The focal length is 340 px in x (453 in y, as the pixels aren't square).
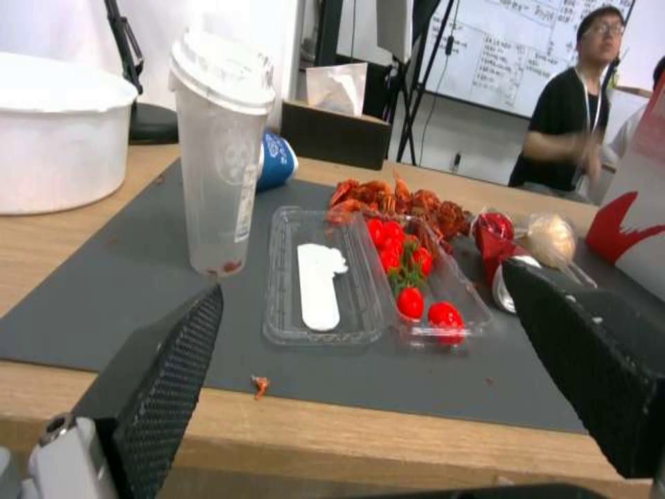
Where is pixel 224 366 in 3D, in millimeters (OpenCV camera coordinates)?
(-80, 64, 251)

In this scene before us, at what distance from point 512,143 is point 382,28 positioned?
1860 mm

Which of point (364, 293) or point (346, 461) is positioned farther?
point (364, 293)

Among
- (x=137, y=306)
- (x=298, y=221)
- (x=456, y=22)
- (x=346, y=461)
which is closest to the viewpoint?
(x=346, y=461)

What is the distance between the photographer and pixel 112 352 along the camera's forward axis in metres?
0.24

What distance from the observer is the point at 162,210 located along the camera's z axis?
1.358 ft

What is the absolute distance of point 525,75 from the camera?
8.000 feet

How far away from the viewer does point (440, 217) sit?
0.53 m

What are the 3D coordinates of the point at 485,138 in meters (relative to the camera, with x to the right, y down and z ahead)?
(1.280, -0.708, 2.777)

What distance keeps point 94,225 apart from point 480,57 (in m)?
2.62

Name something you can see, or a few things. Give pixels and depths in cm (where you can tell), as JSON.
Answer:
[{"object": "crushed red can", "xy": [496, 238], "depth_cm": 42.2}, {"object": "tipped blue-and-white paper cup", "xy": [275, 161], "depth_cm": 49.3}, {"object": "clear white-lidded cup", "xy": [222, 152]}]

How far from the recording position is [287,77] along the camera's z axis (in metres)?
0.74

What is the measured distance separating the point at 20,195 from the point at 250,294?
0.25 metres

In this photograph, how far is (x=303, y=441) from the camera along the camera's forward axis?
218 mm

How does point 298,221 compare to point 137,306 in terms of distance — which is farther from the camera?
point 298,221

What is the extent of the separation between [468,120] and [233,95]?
281.8 centimetres

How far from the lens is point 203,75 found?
260 millimetres

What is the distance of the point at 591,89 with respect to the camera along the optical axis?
5.547 ft
